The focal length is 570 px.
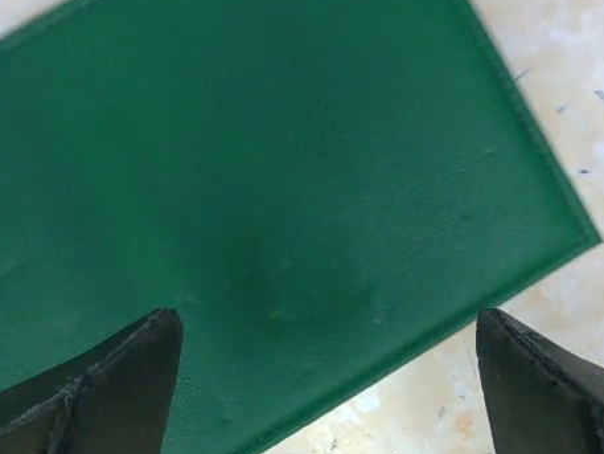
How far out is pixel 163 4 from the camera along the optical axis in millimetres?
200

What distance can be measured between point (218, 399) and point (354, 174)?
0.094 metres

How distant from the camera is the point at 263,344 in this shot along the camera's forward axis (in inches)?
8.02

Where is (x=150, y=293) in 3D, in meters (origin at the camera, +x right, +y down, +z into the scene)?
(-0.053, 0.023, 0.202)

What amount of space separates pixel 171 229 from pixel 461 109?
113mm

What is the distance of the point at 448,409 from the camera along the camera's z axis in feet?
0.985

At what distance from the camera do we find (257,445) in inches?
8.06

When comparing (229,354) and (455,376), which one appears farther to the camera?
(455,376)

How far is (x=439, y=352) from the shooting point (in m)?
0.299

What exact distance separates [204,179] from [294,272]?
0.148 ft

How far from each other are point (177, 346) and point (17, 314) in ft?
0.277

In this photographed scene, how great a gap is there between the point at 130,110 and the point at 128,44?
2.2 cm

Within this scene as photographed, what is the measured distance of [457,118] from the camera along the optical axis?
207 mm

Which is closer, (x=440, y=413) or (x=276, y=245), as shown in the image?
(x=276, y=245)

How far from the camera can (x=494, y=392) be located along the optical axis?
128 mm

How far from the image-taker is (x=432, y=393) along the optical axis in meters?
0.300

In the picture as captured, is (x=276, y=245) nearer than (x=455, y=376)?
Yes

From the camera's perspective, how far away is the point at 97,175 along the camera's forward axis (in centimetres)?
20.0

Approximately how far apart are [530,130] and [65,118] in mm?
166

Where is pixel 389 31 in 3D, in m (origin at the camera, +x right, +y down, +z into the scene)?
(0.031, -0.070, 0.205)

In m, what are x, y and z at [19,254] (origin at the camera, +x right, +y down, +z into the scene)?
(-0.097, 0.010, 0.199)
